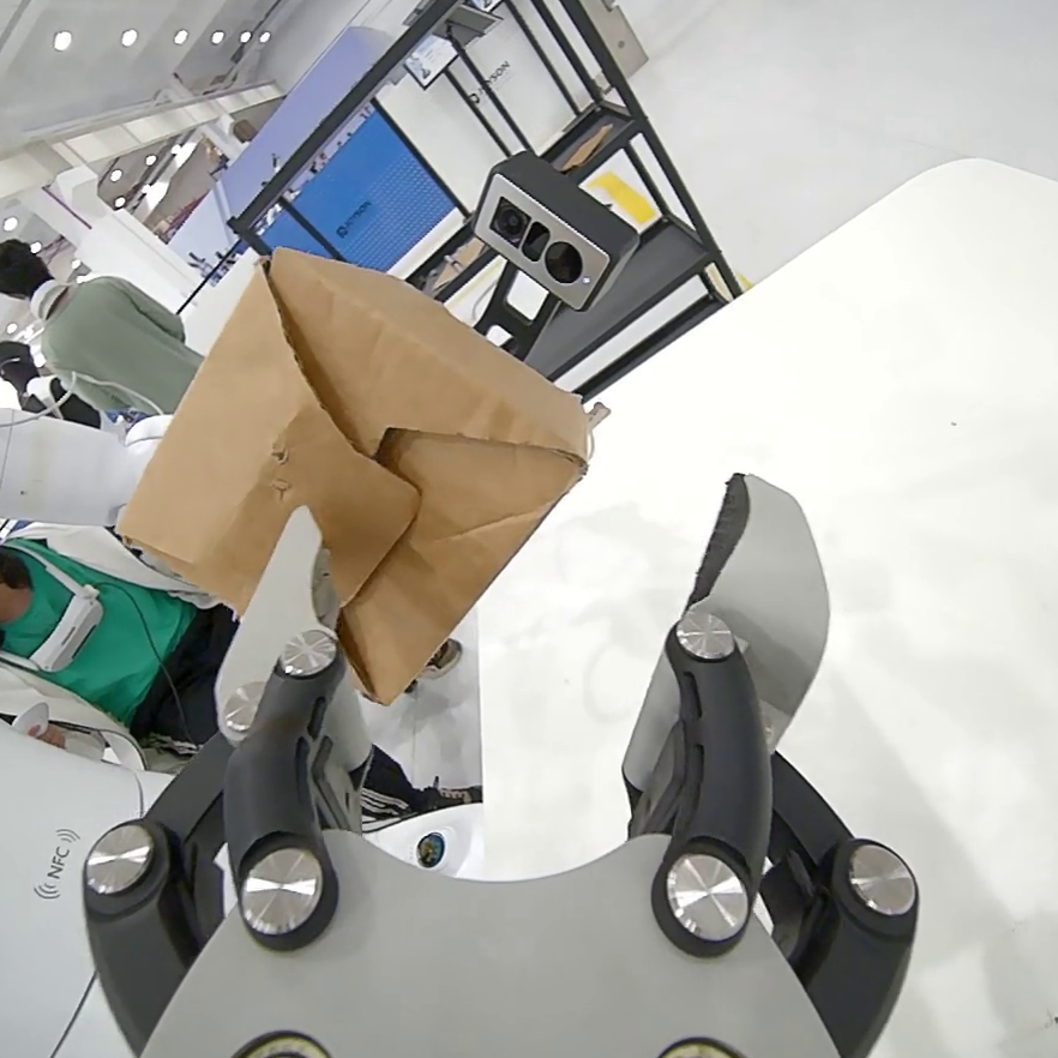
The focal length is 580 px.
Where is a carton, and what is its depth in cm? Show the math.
Pixel: (365, 436)
Opposite edges: (200, 370), (505, 564)
Apparent span = sqrt((505 - 200)^2 + (564 - 370)^2) = 361 px
True span: about 8.0 cm
Distance = focal length * true span / apparent span = 580 * 8.0 / 361 = 12.9 cm
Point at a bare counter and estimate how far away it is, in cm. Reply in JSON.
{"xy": [987, 421], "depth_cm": 34.1}
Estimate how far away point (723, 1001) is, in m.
0.05
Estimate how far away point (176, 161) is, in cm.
480.5
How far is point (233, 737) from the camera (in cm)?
8.2
